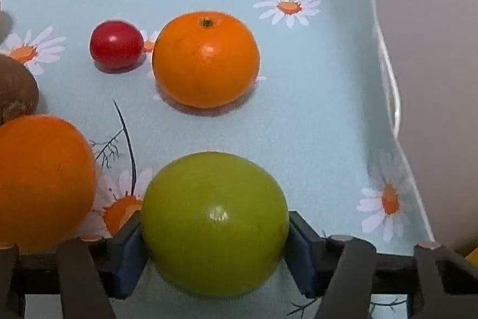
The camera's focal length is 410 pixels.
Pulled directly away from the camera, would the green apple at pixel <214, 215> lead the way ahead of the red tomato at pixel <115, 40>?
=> no
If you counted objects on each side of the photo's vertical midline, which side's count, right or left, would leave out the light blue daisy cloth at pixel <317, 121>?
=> left
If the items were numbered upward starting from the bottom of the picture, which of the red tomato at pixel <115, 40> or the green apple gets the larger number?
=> the red tomato
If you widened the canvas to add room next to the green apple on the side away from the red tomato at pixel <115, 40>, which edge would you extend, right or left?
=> right
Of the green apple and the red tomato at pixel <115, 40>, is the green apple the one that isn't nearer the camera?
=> no
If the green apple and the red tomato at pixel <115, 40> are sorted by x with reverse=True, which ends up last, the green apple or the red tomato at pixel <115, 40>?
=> the red tomato
